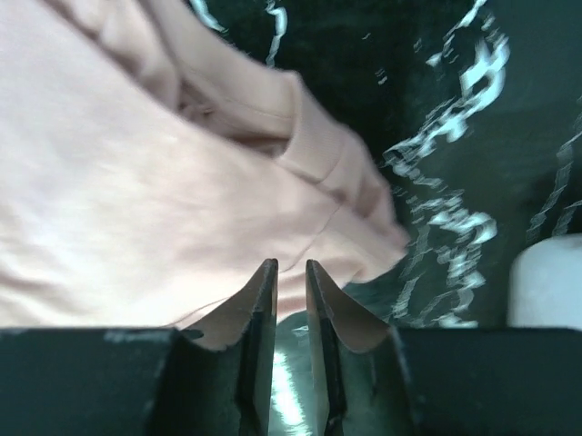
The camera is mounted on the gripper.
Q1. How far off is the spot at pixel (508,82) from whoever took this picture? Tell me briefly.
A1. 5.9 in.

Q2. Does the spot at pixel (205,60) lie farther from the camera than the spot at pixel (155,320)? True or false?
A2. false

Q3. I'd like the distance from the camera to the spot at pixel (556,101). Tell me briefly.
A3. The spot at pixel (556,101) sits about 5.9 in away.

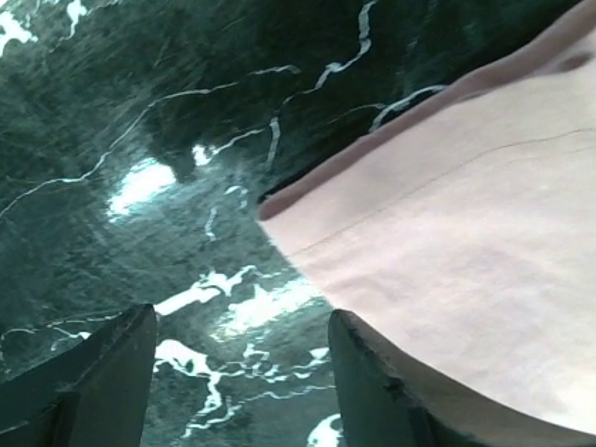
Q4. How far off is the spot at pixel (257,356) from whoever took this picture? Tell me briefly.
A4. 8.6 in.

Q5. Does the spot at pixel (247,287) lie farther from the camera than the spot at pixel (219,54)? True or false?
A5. true

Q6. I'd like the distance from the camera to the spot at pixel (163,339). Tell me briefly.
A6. The spot at pixel (163,339) sits about 8.3 in away.

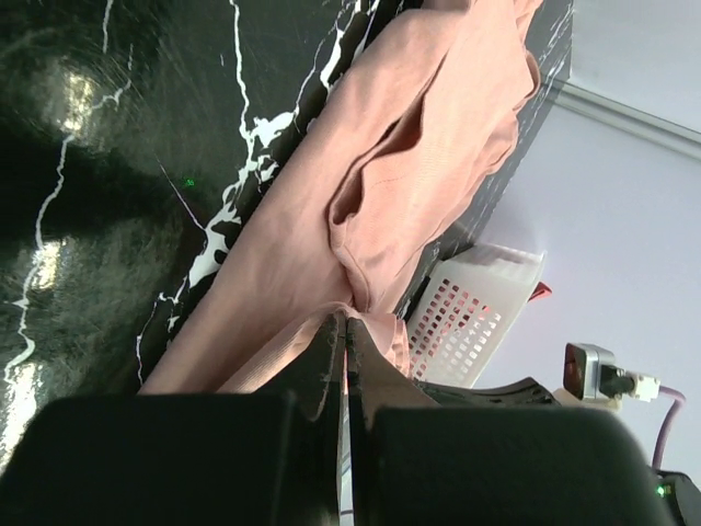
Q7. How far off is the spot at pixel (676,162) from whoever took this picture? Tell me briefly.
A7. 24.9 in.

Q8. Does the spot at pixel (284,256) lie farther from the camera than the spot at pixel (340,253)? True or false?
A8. false

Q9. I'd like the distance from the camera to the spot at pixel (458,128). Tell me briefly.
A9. The spot at pixel (458,128) sits about 10.1 in away.

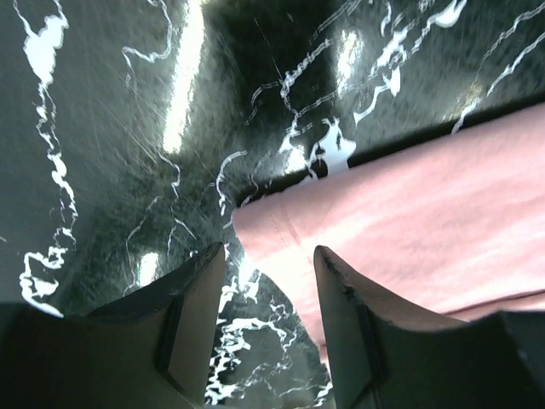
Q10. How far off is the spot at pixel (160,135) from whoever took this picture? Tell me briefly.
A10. 5.8 in.

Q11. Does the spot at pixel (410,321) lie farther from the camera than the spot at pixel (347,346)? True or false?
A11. false

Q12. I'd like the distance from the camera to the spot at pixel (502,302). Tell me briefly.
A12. The spot at pixel (502,302) sits about 8.0 in away.

